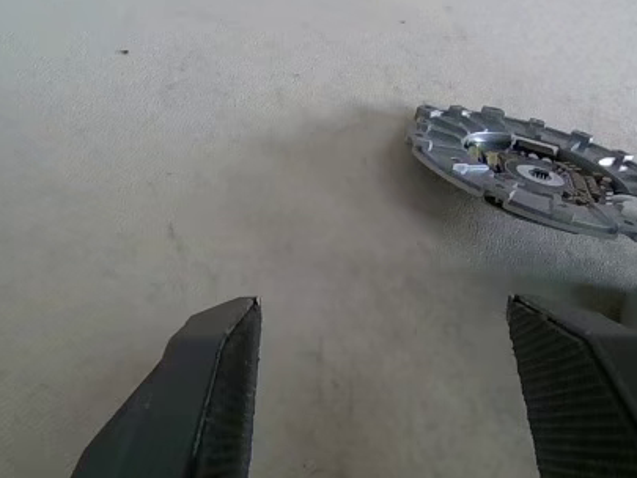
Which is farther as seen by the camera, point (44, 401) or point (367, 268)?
point (367, 268)

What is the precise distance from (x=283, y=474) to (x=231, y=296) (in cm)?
3.9

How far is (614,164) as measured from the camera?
0.184 meters

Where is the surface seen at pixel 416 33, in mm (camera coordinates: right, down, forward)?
(38, -80, 245)

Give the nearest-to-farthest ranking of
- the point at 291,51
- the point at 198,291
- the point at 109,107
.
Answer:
the point at 198,291
the point at 109,107
the point at 291,51

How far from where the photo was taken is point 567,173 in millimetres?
177

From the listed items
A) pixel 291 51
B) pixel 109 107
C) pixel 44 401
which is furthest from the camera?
pixel 291 51

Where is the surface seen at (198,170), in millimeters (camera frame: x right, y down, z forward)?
(-29, -17, 151)

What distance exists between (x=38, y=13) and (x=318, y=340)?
0.125m

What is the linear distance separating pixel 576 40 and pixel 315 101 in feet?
0.572

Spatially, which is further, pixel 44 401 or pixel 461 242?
pixel 461 242

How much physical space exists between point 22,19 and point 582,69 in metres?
0.223

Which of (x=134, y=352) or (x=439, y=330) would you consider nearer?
(x=134, y=352)

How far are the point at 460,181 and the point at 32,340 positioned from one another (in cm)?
10.0

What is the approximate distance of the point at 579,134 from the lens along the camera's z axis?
0.643 feet

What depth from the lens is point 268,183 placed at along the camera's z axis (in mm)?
156

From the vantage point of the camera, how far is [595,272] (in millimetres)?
173

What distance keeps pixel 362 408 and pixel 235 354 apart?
0.034 m

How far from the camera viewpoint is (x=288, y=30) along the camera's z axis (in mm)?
214

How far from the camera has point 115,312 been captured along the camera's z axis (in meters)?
0.116

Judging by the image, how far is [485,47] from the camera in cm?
25.7

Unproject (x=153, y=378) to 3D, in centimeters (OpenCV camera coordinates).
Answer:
(-2.2, 1.9, 8.2)

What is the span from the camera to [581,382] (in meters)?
0.080
